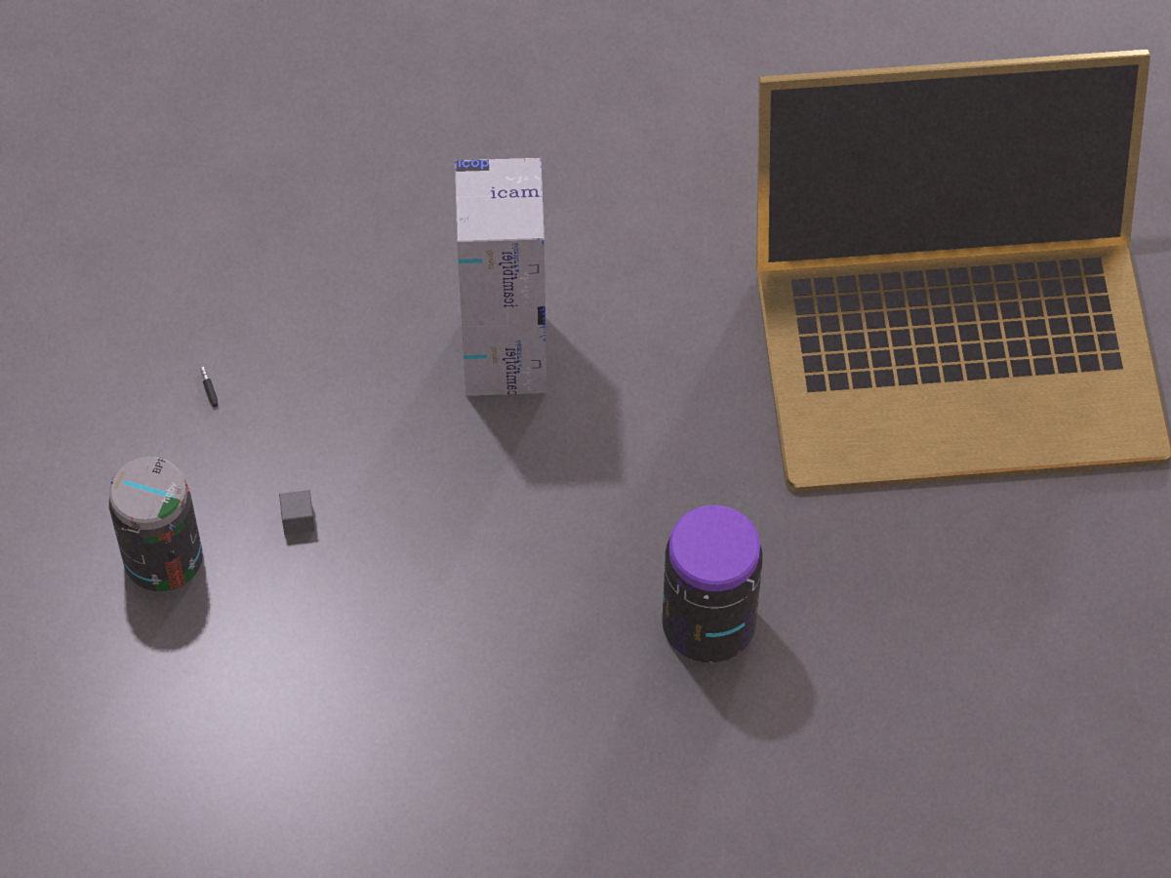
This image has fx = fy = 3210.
- For this image, determine the depth of the box at column 502, row 275.
A: 1.3m
B: 0.7m
C: 2.5m
D: 0.4m
- C: 2.5m
- Please report the distance between the lens and pixel column 1056, row 279.
A: 1.3m
B: 2.7m
- B: 2.7m
- dist pixel column 908, row 314 to the block at column 297, row 512?
A: 0.3m
B: 0.5m
C: 0.2m
- B: 0.5m
- Calculate the distance from the jar at column 711, row 583 to the box at column 502, row 275.
A: 0.4m
B: 0.3m
- B: 0.3m
- Find the real distance, not the image one, between pixel column 633, row 309 and pixel column 1056, row 279.
A: 0.3m
B: 0.4m
- B: 0.4m
